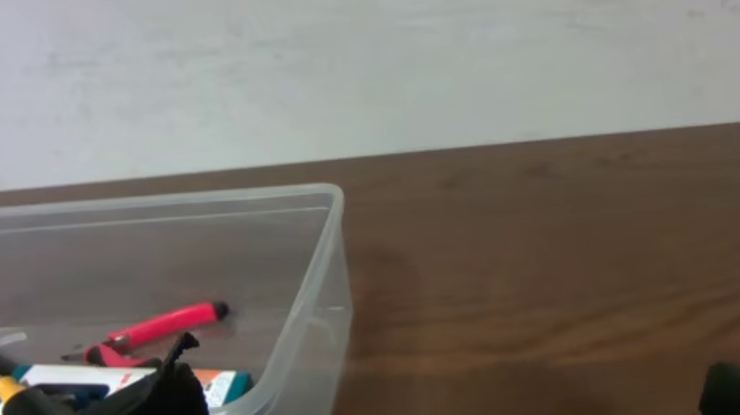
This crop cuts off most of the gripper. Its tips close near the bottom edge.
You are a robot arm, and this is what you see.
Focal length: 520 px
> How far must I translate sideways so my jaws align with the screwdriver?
The horizontal offset in the image from the tool tip to the screwdriver is 21.2 cm left.
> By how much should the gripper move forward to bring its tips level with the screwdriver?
The approach-axis offset between the TCP and the screwdriver is 12.3 cm.
